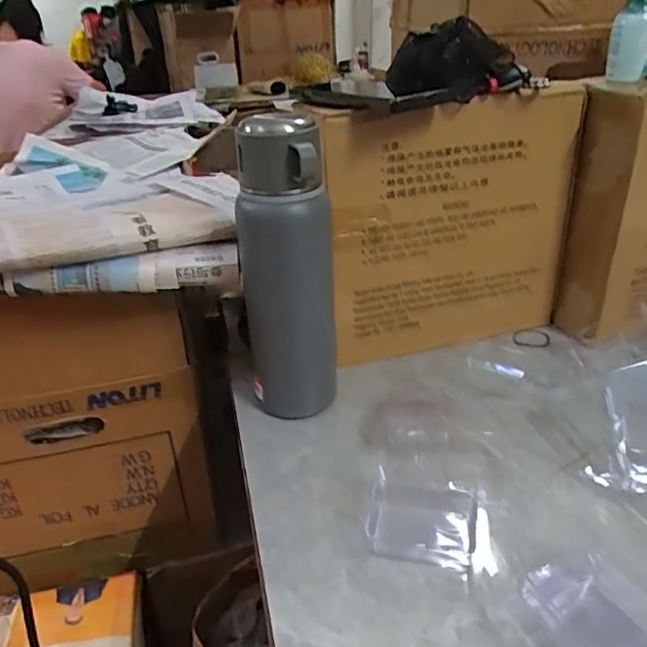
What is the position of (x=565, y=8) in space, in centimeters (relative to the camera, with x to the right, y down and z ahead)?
(30.7, -39.9, 71.9)

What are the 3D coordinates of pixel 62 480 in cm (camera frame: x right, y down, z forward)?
(-32.6, 19.6, 70.7)

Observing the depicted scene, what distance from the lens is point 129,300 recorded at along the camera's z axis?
598mm

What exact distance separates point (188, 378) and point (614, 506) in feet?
1.51

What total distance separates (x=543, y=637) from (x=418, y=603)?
0.258 ft

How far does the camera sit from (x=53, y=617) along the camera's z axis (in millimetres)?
668

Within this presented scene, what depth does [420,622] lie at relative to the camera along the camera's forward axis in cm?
36.7

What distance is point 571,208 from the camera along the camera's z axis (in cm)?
63.2

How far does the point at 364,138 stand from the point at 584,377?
33.3cm

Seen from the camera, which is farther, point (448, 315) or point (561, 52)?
point (561, 52)

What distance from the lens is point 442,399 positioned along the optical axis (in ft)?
1.85

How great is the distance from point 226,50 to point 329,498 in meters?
2.55

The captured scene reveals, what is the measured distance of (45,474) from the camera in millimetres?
698

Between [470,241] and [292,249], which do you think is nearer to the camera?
[292,249]

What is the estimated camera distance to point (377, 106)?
1.627ft

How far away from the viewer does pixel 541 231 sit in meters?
0.63

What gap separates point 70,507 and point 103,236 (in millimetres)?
401

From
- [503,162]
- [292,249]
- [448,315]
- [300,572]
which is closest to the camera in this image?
[300,572]

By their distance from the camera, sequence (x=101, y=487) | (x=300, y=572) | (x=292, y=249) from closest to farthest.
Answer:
(x=300, y=572) → (x=292, y=249) → (x=101, y=487)

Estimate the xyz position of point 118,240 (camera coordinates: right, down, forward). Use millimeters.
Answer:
(-187, -76, 516)

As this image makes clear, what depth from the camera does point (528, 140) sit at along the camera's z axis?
575 mm

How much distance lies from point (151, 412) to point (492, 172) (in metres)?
0.47
